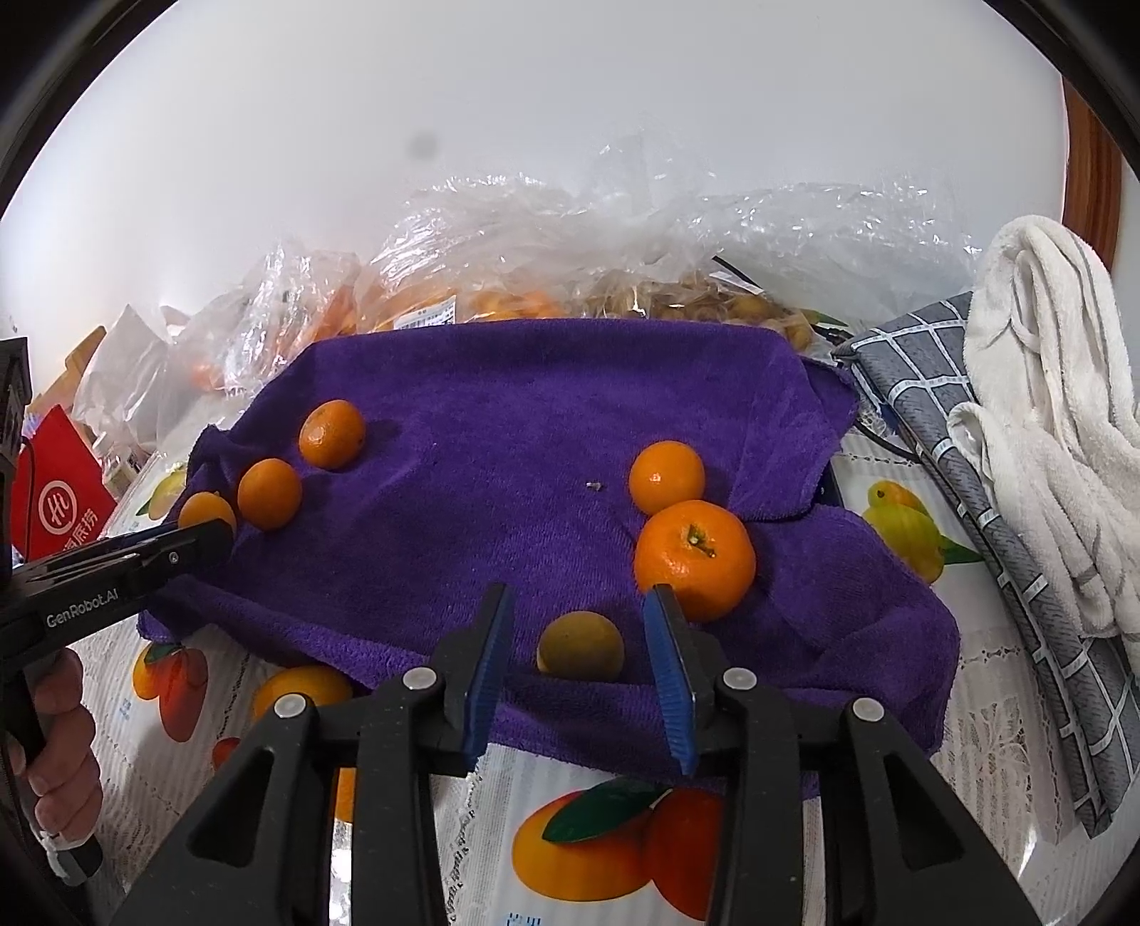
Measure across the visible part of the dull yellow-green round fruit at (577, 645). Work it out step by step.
Actual span ≈ 2.7 cm
Edges: (538, 644), (624, 647)
Apparent span = √((624 - 538)² + (647 - 644)²) = 86 px
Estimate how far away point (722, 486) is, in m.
0.189
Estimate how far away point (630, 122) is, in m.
0.252
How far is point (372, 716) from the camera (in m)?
0.064
